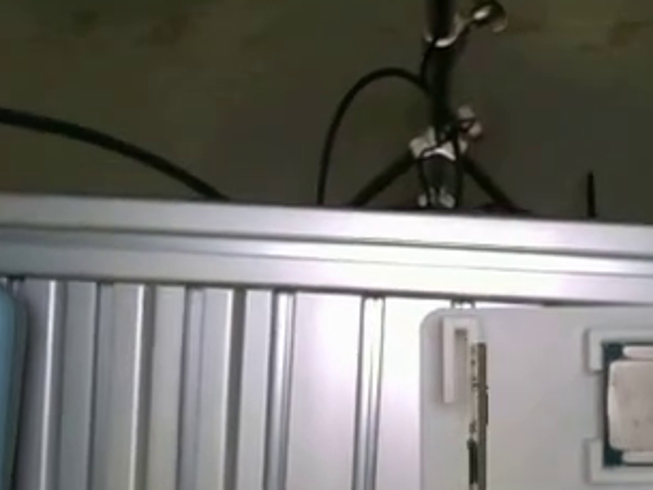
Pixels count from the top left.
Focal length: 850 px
[request] Looking at this photo, is the surface at (22, 416) farther from the camera than the surface at (245, 108)?
a: Yes
b: No
[reply] b
[request] What's the range from the camera to the surface at (362, 67)?
a: 88.8 cm
b: 61.1 cm
c: 129.1 cm
[reply] c
[request] Work out how far the surface at (255, 429) is from the camera's viewpoint.
a: 54.2 cm
b: 37.4 cm
[reply] b
[request] camera to the surface at (523, 272) distance pls
a: 68.0 cm
b: 232.7 cm
c: 125.7 cm
d: 36.7 cm
[reply] d
[request] between the surface at (604, 69) and the surface at (298, 210) which is further from camera
a: the surface at (604, 69)
b: the surface at (298, 210)
[reply] a
